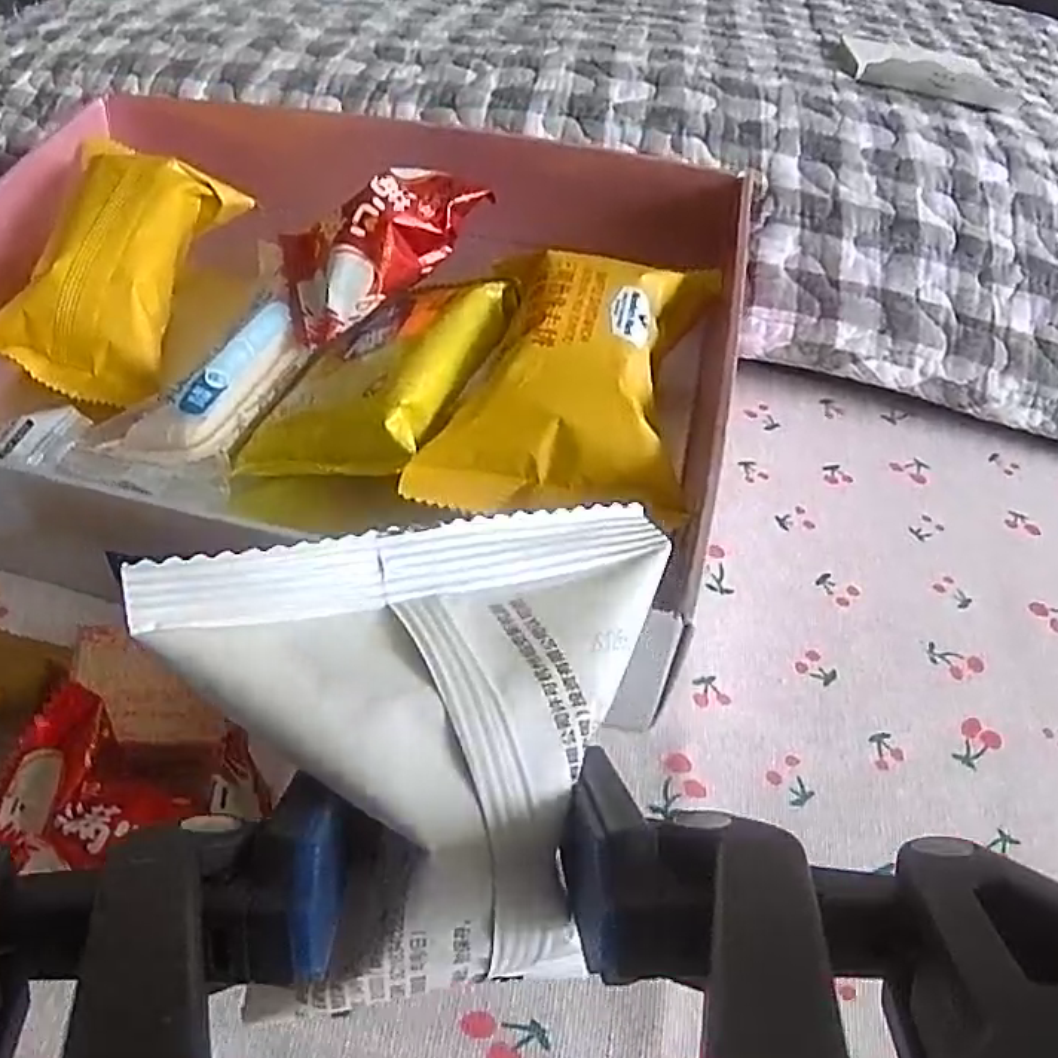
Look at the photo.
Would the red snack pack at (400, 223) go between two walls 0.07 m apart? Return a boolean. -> True
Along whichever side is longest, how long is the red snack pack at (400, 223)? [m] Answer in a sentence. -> I'd say 0.06 m.
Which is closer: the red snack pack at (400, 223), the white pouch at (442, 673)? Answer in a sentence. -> The white pouch sits closer.
